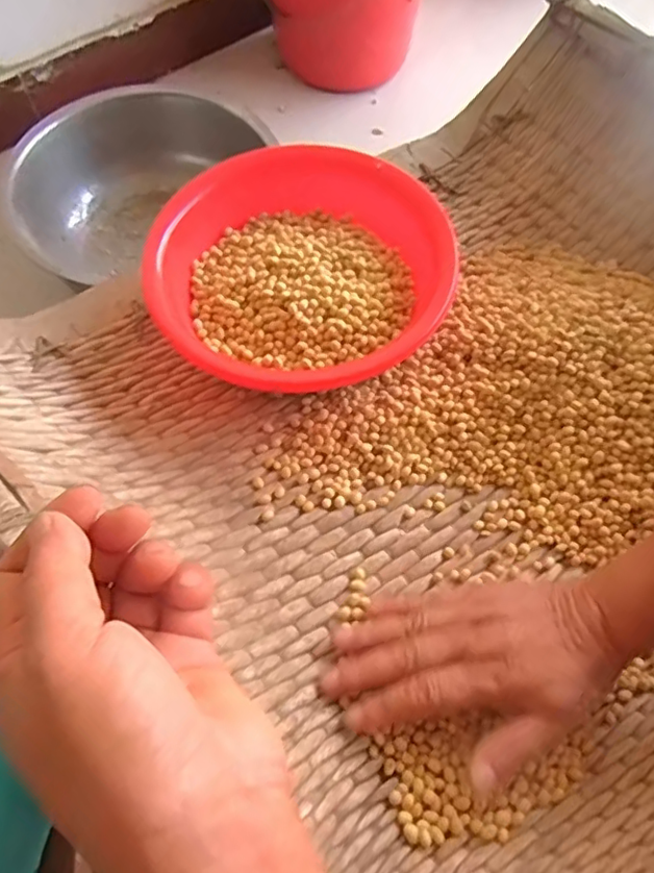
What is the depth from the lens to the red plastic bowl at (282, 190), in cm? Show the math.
Edge pixels: (141, 268), (460, 268)
Actual size parallel to the image plane ≈ 24.3 cm
Apparent size = 460 - 141 = 319 px
Focal length ≈ 600 px
Depth = focal length * actual size / apparent size = 600 * 24.3 / 319 = 45.7 cm
